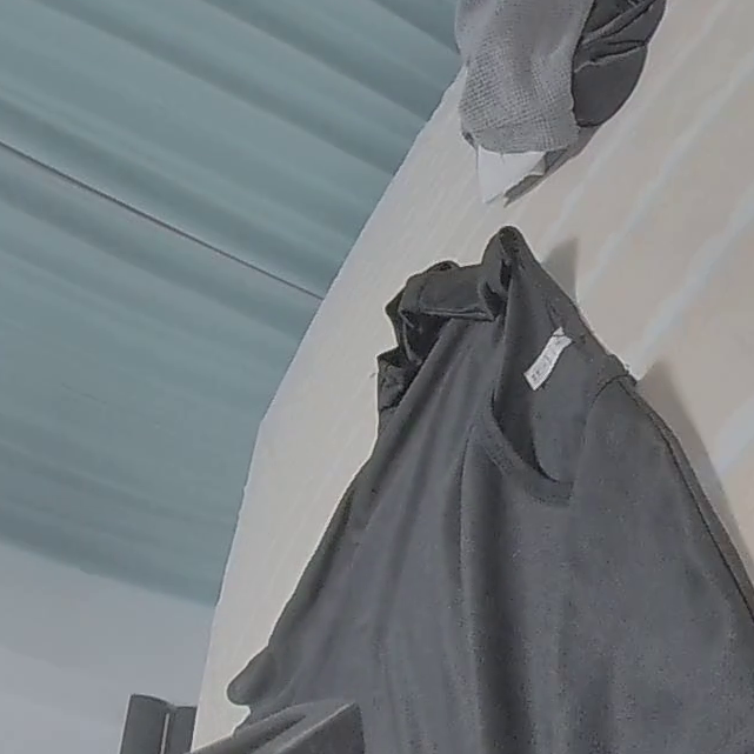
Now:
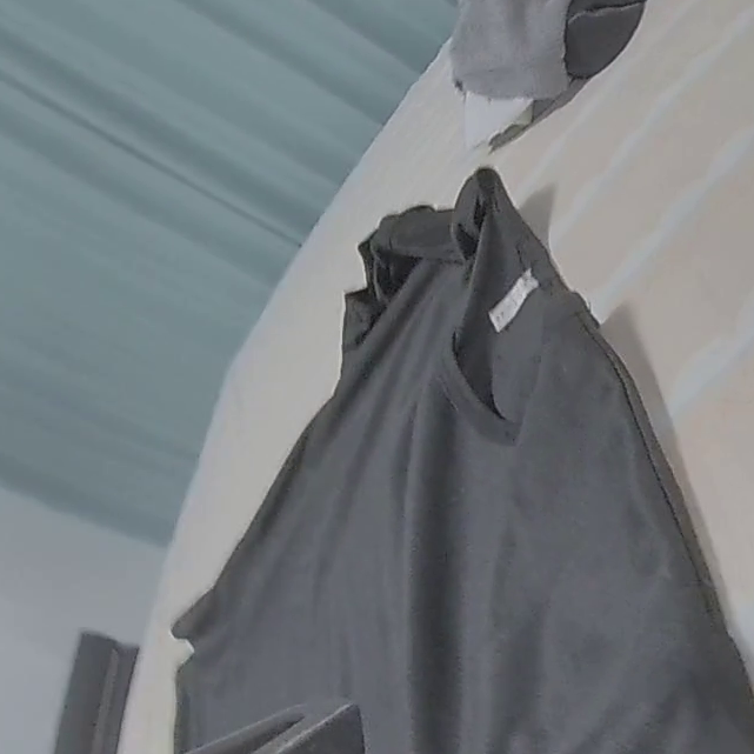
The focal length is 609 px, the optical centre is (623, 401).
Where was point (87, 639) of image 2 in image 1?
[138, 702]
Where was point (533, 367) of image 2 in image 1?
[576, 429]
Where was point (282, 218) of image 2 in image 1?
[298, 272]
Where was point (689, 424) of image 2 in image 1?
[739, 482]
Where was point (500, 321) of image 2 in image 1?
[536, 380]
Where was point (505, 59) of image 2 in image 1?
[515, 114]
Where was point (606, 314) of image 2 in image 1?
[643, 372]
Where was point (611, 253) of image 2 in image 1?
[641, 308]
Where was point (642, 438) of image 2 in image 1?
[694, 499]
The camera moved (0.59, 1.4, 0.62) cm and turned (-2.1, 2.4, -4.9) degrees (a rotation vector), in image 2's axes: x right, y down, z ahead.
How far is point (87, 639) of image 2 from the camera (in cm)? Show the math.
Match in image 1: (138, 702)
Lens distortion: too large to triangulate
Depth by eye: about 177.8 cm
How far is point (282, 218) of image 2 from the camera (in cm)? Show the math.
Match in image 1: (298, 272)
Lens distortion: too large to triangulate
Depth by eye: about 155.3 cm
